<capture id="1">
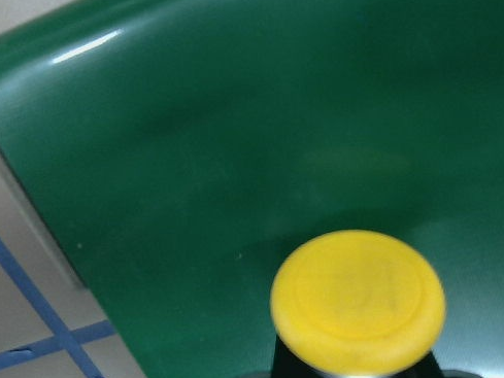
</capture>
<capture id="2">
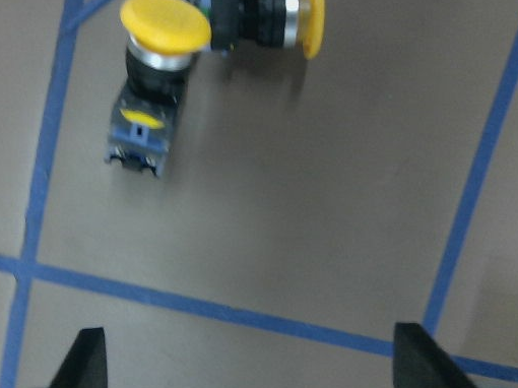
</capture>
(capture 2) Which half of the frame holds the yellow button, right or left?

left

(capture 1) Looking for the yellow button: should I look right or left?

right

